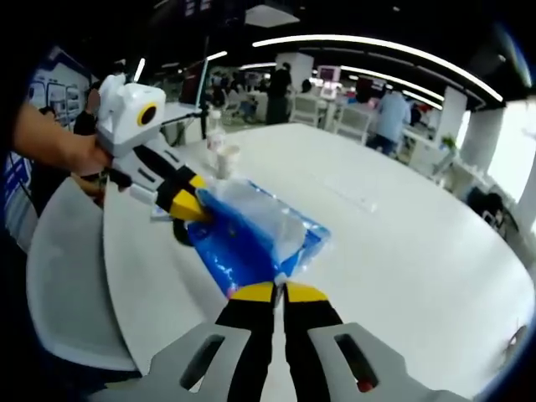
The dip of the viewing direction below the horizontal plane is 37 deg.
